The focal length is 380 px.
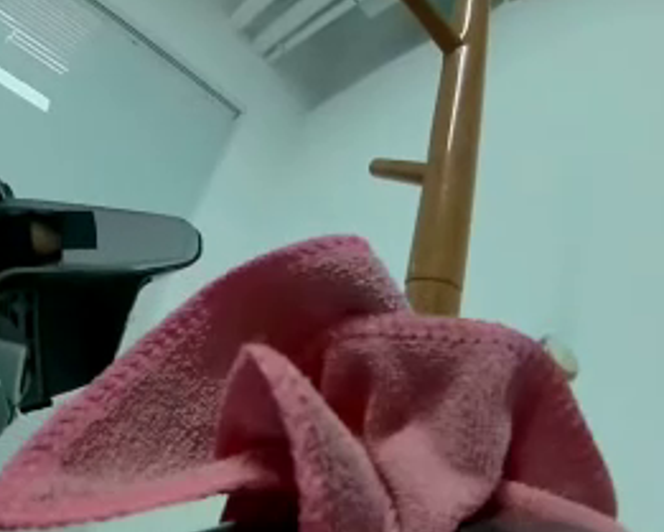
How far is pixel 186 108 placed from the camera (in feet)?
4.680

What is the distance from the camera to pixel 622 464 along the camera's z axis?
382mm

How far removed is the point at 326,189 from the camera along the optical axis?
4.275 feet

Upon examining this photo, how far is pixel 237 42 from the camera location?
1.571 m

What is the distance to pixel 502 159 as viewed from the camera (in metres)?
0.820

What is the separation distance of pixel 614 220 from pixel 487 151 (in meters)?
0.381

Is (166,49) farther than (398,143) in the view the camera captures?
Yes

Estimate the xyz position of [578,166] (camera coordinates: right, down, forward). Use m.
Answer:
(0.476, -0.209, 0.660)

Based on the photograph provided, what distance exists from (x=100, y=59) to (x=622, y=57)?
1575 millimetres

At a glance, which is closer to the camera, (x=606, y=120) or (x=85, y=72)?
(x=606, y=120)

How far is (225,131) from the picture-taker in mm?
1521

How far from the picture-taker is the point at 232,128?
1539mm

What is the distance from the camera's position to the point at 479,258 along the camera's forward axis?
0.744 metres

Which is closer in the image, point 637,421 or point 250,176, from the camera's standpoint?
point 637,421

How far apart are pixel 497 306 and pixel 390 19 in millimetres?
1676

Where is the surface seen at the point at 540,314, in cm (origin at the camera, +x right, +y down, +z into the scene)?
(35.3, 7.7, 58.9)

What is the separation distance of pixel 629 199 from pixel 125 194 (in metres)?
1.422

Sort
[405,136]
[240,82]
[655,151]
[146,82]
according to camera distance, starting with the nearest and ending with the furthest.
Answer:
1. [655,151]
2. [405,136]
3. [146,82]
4. [240,82]

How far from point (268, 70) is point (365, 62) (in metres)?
0.424

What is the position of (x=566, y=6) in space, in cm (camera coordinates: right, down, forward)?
(64.4, -78.6, 90.5)

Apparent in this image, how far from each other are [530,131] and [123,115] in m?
1.290

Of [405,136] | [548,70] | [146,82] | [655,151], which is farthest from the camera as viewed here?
[146,82]

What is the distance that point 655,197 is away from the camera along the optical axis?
0.519 m
